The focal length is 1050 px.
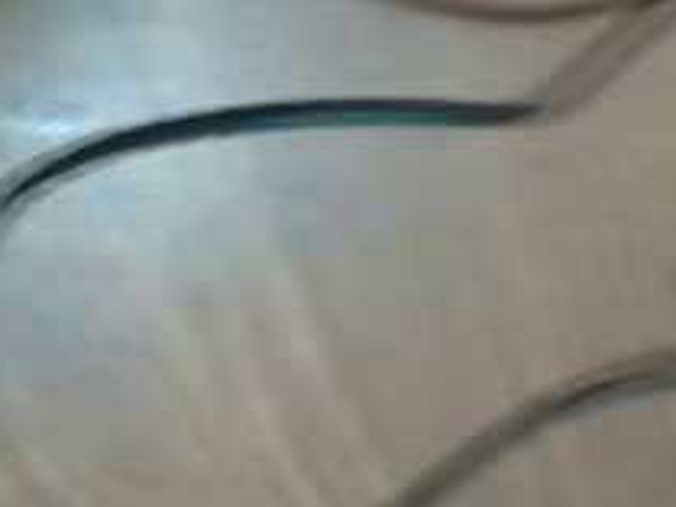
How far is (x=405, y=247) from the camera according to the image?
0.211 meters

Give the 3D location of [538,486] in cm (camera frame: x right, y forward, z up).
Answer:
(4.6, 26.2, -5.5)

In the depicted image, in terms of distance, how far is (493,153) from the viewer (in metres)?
0.211

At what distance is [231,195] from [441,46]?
46 millimetres

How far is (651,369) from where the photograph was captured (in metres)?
0.263

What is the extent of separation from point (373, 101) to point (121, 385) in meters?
0.069

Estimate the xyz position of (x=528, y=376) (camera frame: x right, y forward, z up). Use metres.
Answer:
(0.041, 0.244, -0.027)

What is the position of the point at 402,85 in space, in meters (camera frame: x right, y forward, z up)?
(0.011, 0.195, 0.030)

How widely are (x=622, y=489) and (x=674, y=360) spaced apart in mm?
37

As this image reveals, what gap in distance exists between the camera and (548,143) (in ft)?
0.714

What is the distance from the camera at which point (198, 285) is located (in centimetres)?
19.1

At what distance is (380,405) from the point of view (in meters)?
0.225

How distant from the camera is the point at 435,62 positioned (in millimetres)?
196

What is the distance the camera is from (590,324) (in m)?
0.246

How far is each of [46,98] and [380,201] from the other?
69mm

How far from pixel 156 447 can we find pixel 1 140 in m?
0.072

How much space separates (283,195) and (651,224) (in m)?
0.091

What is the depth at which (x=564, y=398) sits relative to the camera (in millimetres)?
253
